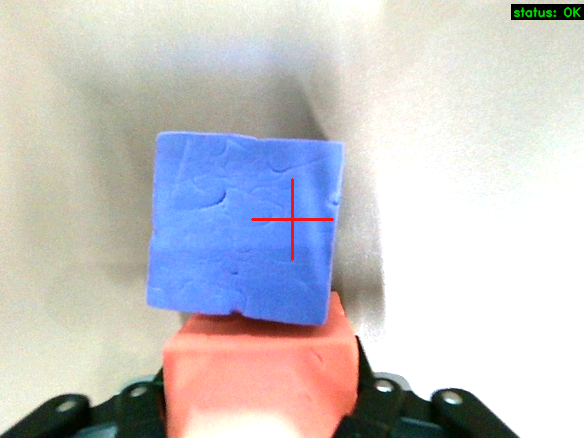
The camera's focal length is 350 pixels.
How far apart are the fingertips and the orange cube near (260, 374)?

~0.057 m.

